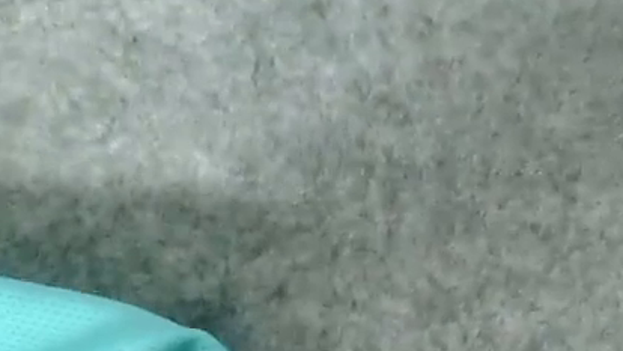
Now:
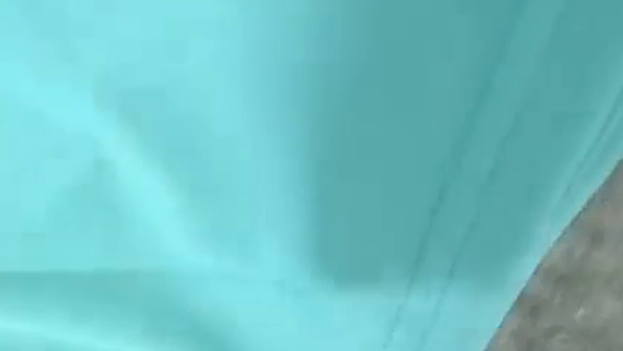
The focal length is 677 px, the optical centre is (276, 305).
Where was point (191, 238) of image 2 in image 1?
out of view
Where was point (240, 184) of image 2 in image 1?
out of view
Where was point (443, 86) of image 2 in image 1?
out of view
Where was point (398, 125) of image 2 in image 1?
out of view
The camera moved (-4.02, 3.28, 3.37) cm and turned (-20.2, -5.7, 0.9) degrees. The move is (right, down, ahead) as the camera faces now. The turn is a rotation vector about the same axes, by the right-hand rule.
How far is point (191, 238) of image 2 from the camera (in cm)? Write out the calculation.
In image 1: out of view, so can't triangulate
Depth by eye ≈ 15.8 cm
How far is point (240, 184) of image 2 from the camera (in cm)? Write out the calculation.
In image 1: out of view, so can't triangulate
Depth by eye ≈ 14.9 cm
